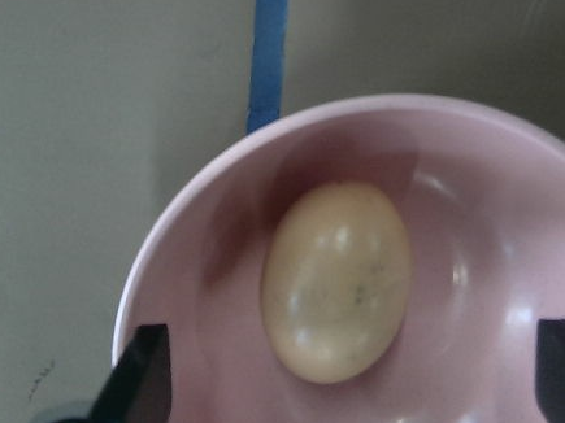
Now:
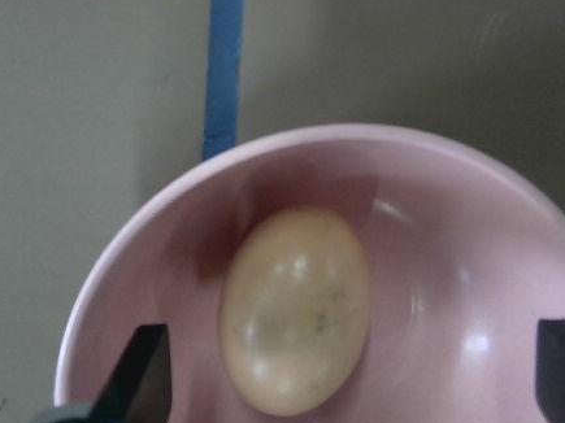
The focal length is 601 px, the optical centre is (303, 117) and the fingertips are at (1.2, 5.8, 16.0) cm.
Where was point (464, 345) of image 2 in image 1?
[504, 320]
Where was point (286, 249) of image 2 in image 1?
[327, 223]
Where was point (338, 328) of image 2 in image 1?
[377, 300]
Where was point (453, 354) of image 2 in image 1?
[494, 329]
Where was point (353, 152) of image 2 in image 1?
[395, 124]
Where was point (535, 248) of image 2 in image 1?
out of view
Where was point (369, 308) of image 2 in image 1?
[409, 280]
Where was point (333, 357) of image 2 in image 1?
[372, 328]
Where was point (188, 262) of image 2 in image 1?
[232, 236]
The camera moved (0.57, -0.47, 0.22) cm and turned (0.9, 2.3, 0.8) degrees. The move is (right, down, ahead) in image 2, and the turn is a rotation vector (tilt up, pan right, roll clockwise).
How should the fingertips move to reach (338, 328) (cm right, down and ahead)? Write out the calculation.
Same point in image 1: (377, 300)
Lens distortion: small
With the camera's turn undone = (377, 300) rotated by (-0.9, -2.3, -0.8) degrees = (356, 309)
Disparity in y = 309 - 328 = -19 px
Pixels from centre = 309 - 117 = 192 px
Depth = (focal length * move down - pixels from centre * move ahead) / disparity = (601 * (-0.47) - 192 * 0.22) / (-19) = (-282.47 - 42.24) / (-19) = -324.71 / (-19) = 17.1 cm
Right of the camera = (x - centre x) * depth / focal length = (338 - 303) * 17.1 / 601 = 1.0 cm
Down from the camera = (y - centre y) * depth / focal length = (328 - 117) * 17.1 / 601 = 6.0 cm
From the fingertips = (right, down, depth) - fingertips = (1.0, 6.0, 17.1) - (1.2, 5.8, 16.0) = (-0.2, 0.2, 1.1) cm
If I closed now, would that point be between the fingertips? maybe
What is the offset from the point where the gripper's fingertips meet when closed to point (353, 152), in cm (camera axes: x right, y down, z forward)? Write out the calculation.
Same point in image 1: (395, 124)
Lens distortion: small
With the camera's turn undone = (395, 124) rotated by (-0.9, -2.3, -0.8) degrees = (371, 132)
Disparity in y = 132 - 152 = -20 px
Pixels from centre = 132 - 117 = 15 px
Depth = (focal length * move down - pixels from centre * move ahead) / disparity = (601 * (-0.47) - 15 * 0.22) / (-20) = (-282.47 - 3.3) / (-20) = -285.77 / (-20) = 14.3 cm
Right of the camera = (x - centre x) * depth / focal length = (353 - 303) * 14.3 / 601 = 1.2 cm
Down from the camera = (y - centre y) * depth / focal length = (152 - 117) * 14.3 / 601 = 0.8 cm
From the fingertips = (right, down, depth) - fingertips = (1.2, 0.8, 14.3) - (1.2, 5.8, 16.0) = (0.0, -5.0, -1.7) cm
If I closed now, would that point be between the fingertips? no
